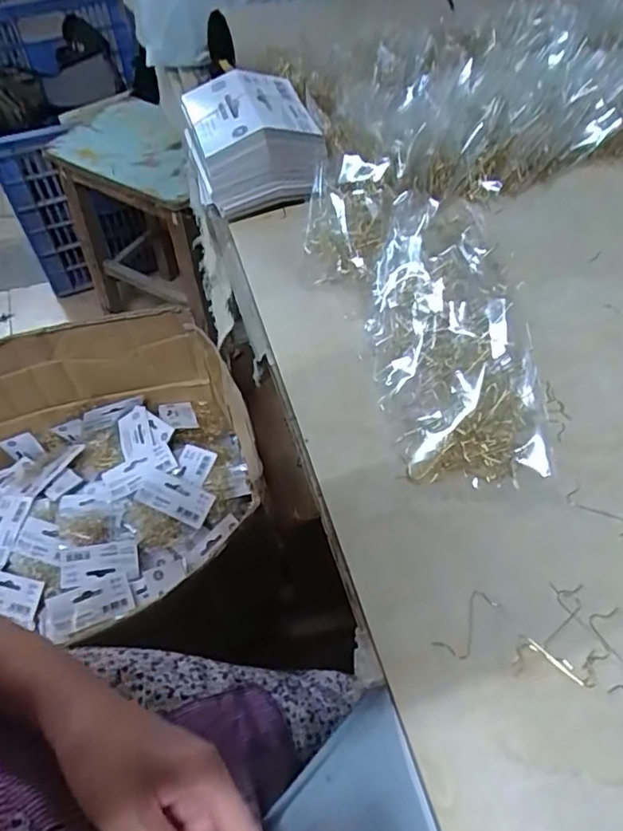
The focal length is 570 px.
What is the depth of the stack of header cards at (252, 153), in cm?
48.9
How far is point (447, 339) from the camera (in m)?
0.374
